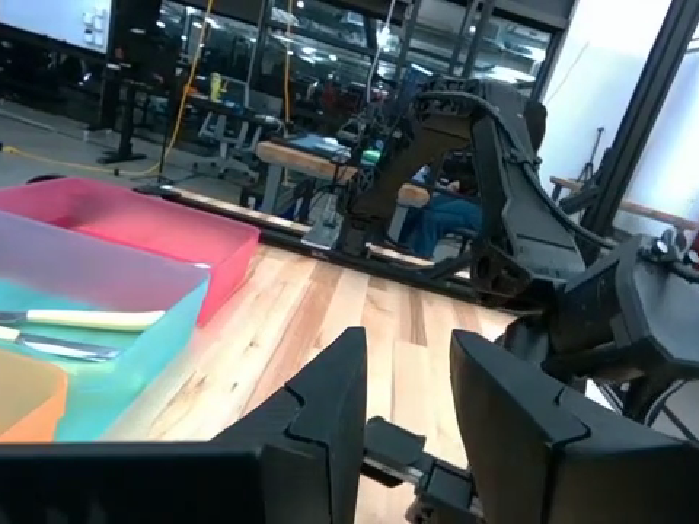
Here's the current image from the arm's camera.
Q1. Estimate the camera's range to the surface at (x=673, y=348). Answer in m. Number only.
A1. 0.213

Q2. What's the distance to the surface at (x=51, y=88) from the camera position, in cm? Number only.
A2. 442.0

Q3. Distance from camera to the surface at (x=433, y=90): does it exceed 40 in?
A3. No.

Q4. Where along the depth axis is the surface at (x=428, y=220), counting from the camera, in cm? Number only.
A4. 222.0

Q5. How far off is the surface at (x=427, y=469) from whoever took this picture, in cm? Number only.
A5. 25.6

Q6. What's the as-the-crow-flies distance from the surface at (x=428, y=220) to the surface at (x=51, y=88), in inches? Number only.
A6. 160.4

